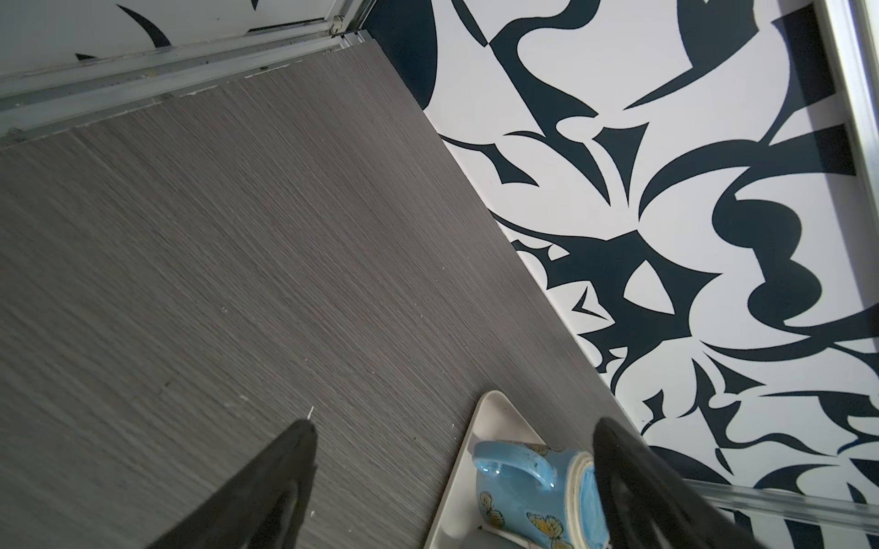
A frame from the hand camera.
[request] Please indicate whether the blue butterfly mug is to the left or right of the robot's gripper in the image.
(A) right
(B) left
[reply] A
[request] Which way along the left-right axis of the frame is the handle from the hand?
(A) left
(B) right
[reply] B
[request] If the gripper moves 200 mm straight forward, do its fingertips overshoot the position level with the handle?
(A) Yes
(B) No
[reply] A
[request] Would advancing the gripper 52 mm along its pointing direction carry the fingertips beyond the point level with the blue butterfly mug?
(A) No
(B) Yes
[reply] A
